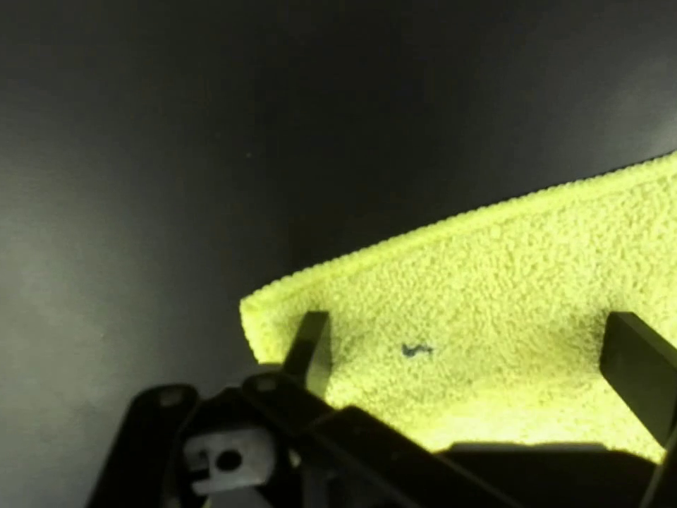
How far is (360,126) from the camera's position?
0.148 m

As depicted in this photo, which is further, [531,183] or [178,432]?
[531,183]

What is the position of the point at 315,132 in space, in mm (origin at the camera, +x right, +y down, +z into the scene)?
(-6, -35, 149)

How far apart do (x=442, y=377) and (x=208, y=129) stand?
0.332 ft

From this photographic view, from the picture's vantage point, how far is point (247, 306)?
0.157 m

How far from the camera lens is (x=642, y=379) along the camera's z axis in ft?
0.437

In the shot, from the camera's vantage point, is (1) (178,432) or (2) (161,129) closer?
(1) (178,432)

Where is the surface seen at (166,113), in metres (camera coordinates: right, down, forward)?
(-0.048, -0.039, 0.148)

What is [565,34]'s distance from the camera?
0.464 ft

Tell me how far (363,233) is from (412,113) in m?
0.037

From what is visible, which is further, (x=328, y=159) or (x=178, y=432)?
(x=328, y=159)

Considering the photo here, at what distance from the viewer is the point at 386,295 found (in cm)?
15.3

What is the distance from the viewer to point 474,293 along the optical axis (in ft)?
0.499

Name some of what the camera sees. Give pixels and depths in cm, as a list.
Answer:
- towel (515, 275): 15.0 cm

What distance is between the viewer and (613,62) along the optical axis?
14.3 cm

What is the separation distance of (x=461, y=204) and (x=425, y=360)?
49 mm

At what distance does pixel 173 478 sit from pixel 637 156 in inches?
5.80

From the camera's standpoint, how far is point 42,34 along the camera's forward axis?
0.144 meters
